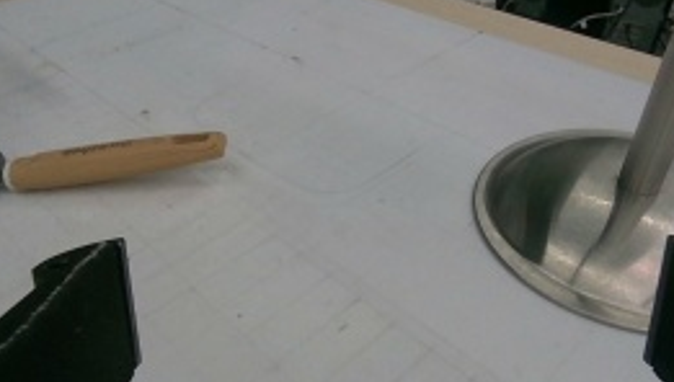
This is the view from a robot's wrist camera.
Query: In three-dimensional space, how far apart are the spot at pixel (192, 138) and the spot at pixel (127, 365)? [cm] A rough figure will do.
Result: 23cm.
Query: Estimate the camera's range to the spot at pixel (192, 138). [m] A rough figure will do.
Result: 0.30m.
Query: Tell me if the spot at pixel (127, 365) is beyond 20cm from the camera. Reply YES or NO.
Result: NO.
